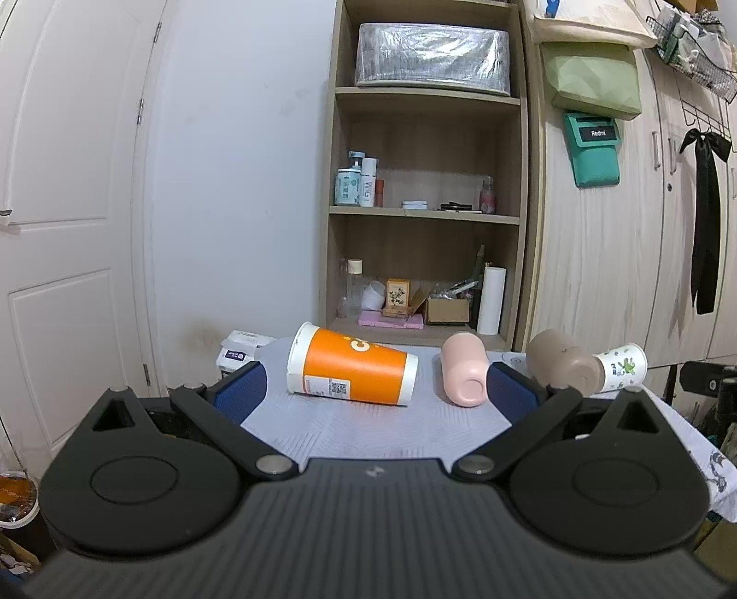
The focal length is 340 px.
Query: Length of the straight line joining the surface at (581, 466) and the surface at (543, 348)? Measure in millimeters. Number only.
Result: 398
Query: Where along the depth axis is the surface at (188, 62), counting from the camera? Measure in millimeters. Number only.
Result: 1053
Query: How far does the surface at (361, 439) sit from the surface at (176, 116)? Measure in millimeters. Number only.
Result: 1386
Query: in the picture how much farther away the surface at (176, 116) is than the surface at (543, 348)
Measure in millimeters. Number only.
Result: 700
